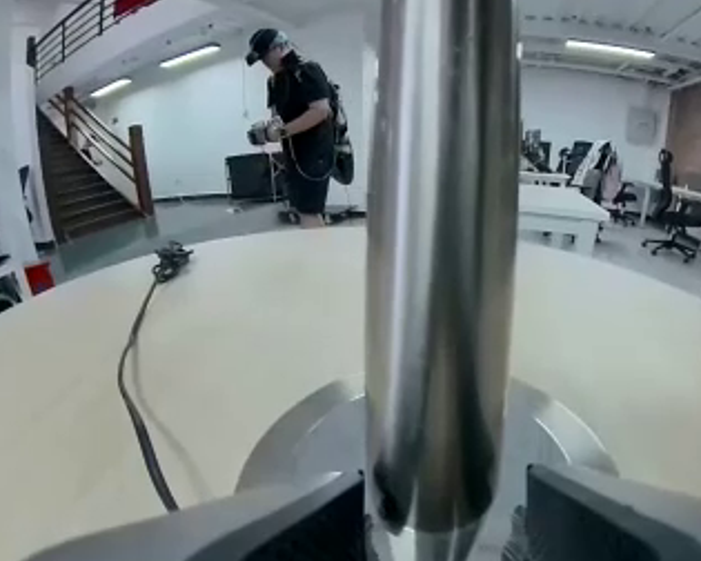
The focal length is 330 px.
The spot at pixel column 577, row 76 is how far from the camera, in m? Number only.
4.17

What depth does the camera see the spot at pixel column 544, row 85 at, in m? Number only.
4.42

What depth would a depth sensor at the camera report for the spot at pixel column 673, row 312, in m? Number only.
0.24

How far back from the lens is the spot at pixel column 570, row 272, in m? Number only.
0.37

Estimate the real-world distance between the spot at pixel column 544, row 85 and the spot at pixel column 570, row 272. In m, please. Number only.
5.79

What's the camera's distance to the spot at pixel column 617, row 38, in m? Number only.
3.13

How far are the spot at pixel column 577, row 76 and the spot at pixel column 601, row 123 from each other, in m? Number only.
0.87

